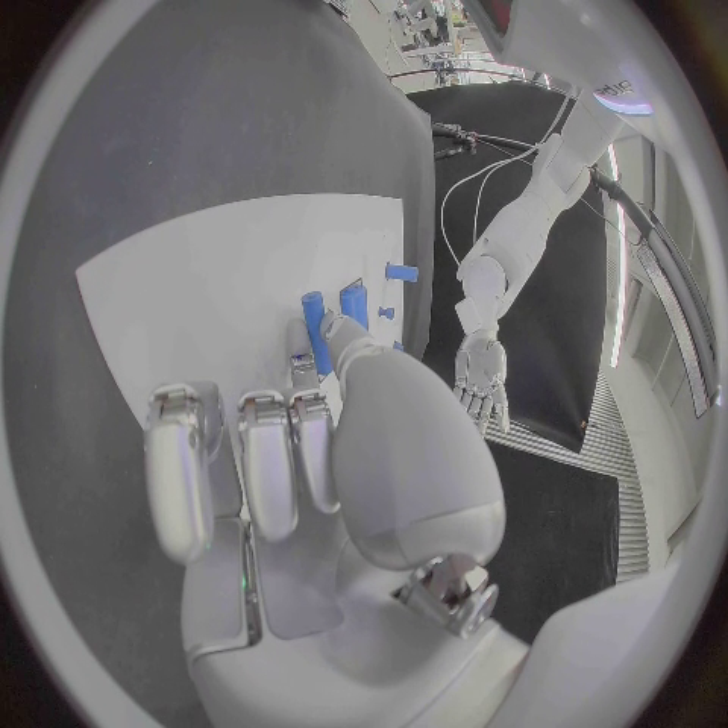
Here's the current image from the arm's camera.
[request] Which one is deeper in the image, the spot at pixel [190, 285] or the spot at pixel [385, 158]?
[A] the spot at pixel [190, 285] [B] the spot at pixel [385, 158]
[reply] [B]
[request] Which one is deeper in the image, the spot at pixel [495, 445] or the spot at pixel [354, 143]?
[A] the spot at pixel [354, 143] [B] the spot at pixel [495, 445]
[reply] [B]
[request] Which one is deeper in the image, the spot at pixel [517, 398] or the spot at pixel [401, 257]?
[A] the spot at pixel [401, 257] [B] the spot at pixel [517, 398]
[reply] [B]
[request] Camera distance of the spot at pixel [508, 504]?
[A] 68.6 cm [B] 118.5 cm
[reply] [A]
